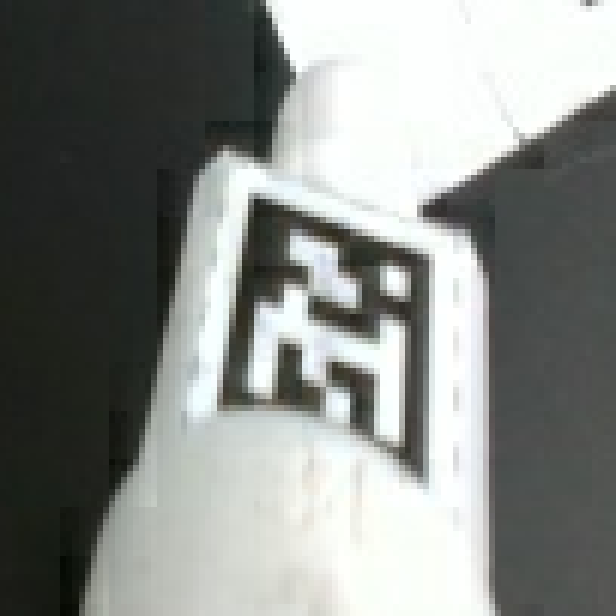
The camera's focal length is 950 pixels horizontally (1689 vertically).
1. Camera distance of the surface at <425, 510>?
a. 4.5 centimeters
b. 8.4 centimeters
b
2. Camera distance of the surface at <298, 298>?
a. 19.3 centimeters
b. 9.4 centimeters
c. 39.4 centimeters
b
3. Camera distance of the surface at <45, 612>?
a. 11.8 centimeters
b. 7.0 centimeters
a
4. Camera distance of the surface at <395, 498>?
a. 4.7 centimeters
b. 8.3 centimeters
b
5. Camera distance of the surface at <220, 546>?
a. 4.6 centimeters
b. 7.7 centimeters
b
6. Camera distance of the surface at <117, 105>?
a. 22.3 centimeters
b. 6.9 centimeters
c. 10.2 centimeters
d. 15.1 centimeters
d
